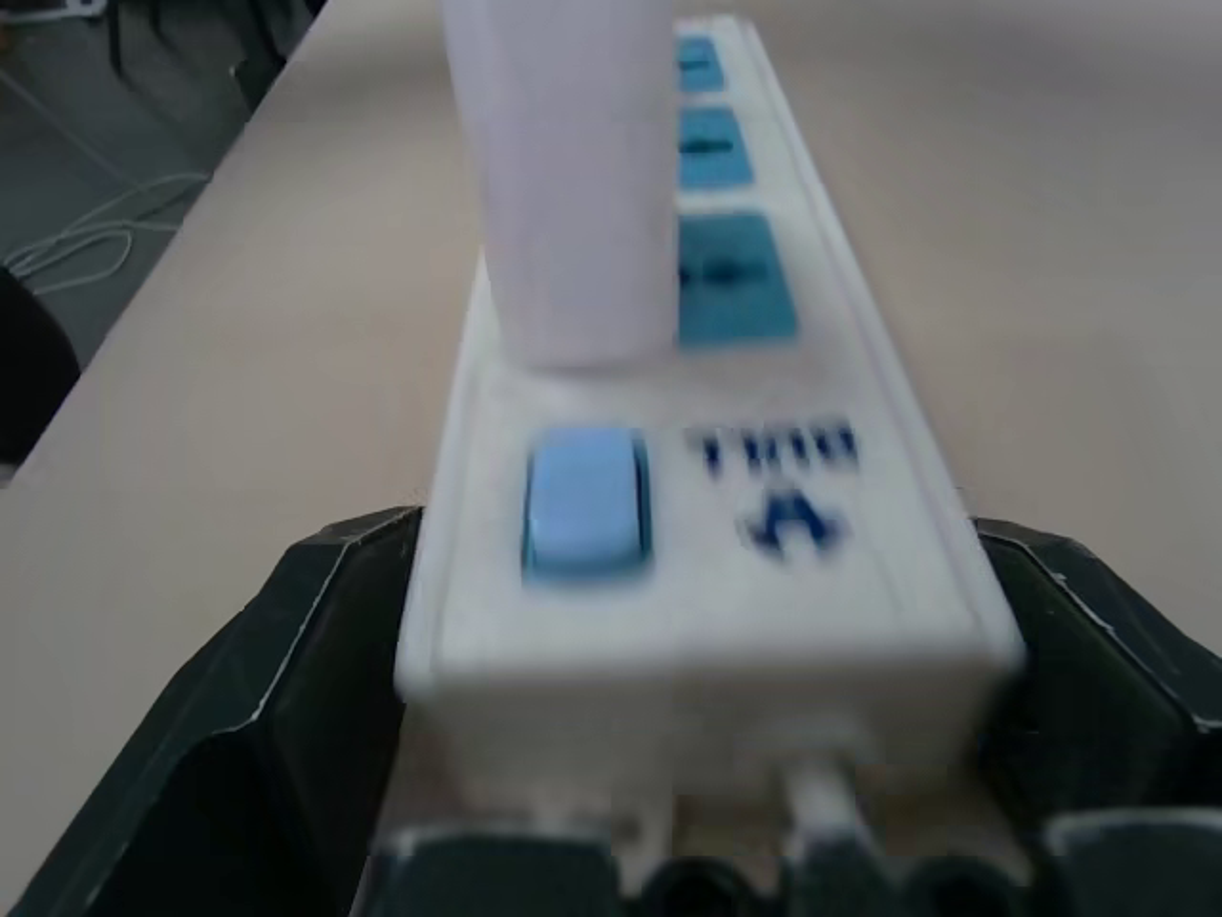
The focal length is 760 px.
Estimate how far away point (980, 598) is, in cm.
6.9
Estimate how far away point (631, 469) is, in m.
0.079
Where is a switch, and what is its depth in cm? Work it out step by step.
Position in the image: (583, 501)
Edges: (525, 504), (646, 500)
Apparent span = sqrt((646 - 525)^2 + (504 - 500)^2) = 121 px
Physical span ≈ 1.2 cm
Distance from the camera = focal length * physical span / apparent span = 760 * 1.2 / 121 = 7.5 cm
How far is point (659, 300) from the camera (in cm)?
9.1
